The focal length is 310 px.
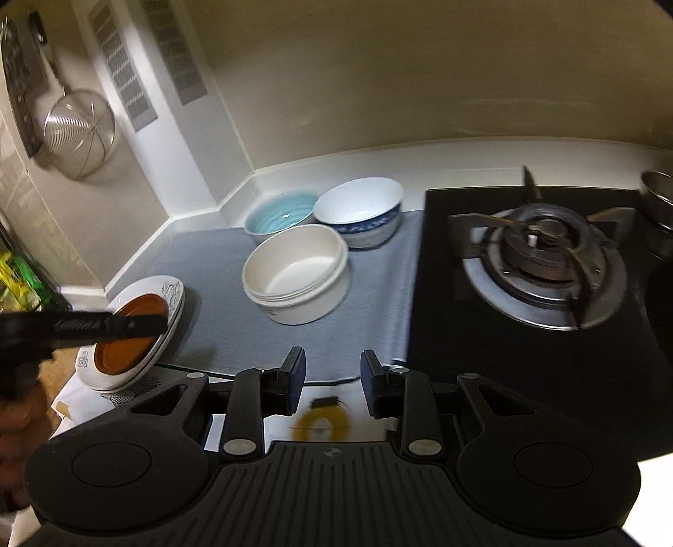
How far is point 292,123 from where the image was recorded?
0.56m

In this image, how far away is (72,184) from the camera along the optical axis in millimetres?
400

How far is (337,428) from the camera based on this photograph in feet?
0.77

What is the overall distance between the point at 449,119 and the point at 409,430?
55.4 cm

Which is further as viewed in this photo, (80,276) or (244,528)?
(80,276)

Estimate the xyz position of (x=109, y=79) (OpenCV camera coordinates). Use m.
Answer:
(-0.426, -0.394, 0.397)

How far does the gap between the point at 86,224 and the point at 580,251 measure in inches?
28.59

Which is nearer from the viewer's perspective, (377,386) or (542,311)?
(377,386)

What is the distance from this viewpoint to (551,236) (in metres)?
0.28

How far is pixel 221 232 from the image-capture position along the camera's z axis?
574 mm

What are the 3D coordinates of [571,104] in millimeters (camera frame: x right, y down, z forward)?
(418, -313, 364)

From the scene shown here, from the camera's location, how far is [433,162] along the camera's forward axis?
525 mm

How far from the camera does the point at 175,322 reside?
37.7 cm

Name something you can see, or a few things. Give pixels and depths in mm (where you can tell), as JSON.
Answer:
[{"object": "metal pot", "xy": [658, 197]}, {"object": "yellow ring", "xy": [322, 425]}, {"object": "stacked plates", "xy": [126, 349], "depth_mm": 380}, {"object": "cream bowl", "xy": [294, 273], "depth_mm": 415}, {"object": "wire strainer", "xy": [79, 126]}, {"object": "burner", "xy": [543, 252], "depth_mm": 264}]

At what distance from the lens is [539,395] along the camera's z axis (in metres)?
0.21

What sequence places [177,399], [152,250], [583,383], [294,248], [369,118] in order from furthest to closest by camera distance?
[152,250] > [369,118] > [294,248] > [583,383] > [177,399]

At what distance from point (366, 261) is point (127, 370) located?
13.54 inches

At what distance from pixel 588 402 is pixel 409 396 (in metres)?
0.23
